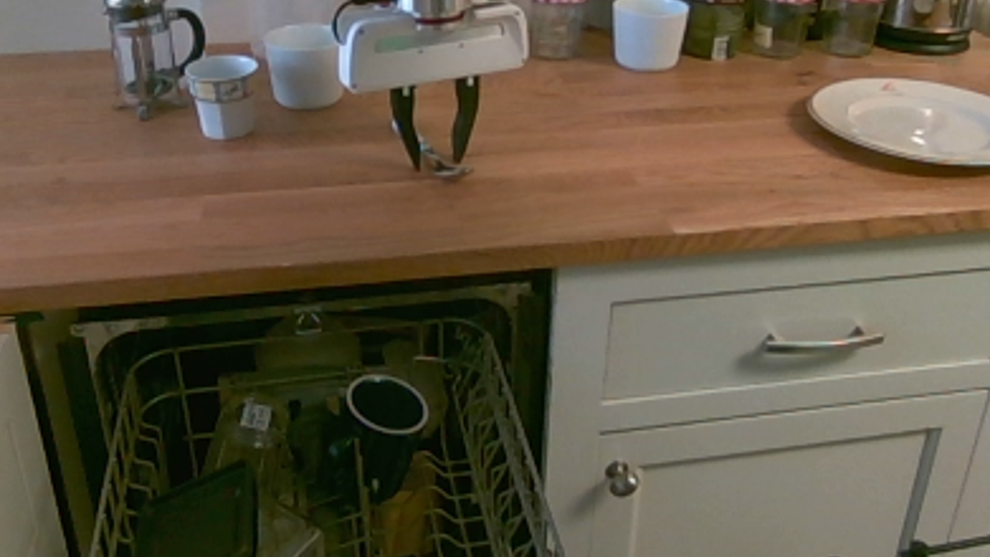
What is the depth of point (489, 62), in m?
1.05
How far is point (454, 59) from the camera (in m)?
1.04
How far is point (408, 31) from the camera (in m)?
1.01
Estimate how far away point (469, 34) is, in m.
1.04
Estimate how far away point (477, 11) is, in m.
1.02
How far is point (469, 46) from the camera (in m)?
1.04
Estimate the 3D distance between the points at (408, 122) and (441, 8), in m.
0.13
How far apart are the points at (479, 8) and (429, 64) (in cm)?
7.6
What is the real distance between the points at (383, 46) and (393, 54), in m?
0.01
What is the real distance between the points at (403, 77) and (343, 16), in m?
0.09
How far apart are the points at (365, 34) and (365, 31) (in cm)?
0.3
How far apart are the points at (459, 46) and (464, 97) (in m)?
0.06
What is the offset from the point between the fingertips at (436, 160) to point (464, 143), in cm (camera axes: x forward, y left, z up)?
-0.9, -3.0, 1.9
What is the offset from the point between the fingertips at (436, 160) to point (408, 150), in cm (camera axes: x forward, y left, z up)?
-3.0, 2.9, 1.1
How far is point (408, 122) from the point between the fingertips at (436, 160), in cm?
6.4
